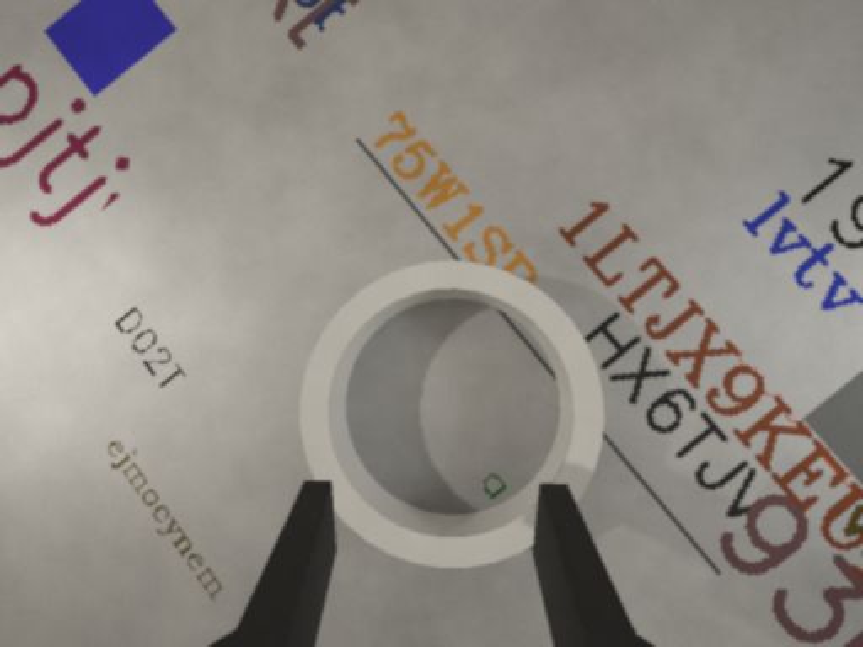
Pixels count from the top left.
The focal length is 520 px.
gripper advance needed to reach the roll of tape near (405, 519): 4.2 centimeters
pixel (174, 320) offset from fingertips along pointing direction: 8.9 centimeters
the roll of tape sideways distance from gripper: 0.9 centimeters to the left
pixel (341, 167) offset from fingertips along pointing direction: 11.1 centimeters
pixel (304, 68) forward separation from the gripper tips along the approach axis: 12.8 centimeters
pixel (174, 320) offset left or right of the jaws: 9.7 centimeters to the left
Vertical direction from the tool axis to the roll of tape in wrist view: down
